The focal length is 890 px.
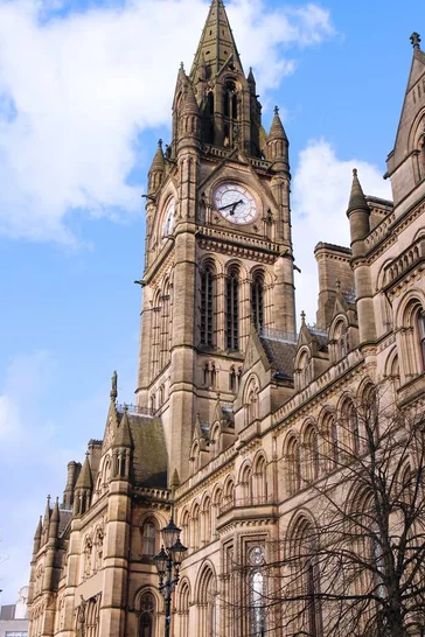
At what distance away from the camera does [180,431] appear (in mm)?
56780

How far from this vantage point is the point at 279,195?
69.3 meters

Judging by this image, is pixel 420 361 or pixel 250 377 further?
pixel 250 377

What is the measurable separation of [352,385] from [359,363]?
124cm

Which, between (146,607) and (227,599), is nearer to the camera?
(227,599)

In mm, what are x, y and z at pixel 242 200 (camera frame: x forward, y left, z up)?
(68208, -2292, 9124)

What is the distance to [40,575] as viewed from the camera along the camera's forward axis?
258 ft

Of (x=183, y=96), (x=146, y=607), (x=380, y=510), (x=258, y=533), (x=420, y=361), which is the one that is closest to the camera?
(x=380, y=510)

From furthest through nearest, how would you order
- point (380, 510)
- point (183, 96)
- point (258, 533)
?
point (183, 96) → point (258, 533) → point (380, 510)

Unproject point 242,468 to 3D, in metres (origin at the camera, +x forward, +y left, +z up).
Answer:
(43.14, -1.44, -7.27)

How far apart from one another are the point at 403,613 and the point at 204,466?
3316 centimetres

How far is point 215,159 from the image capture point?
69.0 metres

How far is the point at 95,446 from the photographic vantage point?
7098cm

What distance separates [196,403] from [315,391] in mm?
22424

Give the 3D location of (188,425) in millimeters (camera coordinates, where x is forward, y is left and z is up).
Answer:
(57152, 1539, -6869)

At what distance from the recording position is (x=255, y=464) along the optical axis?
137ft

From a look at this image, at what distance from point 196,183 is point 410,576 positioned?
167 ft

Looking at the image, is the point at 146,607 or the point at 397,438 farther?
the point at 146,607

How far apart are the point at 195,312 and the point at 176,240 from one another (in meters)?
5.84

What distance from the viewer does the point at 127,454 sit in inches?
2178

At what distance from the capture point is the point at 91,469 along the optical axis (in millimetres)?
68060

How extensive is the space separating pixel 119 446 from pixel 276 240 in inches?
830

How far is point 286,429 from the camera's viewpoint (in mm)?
39175
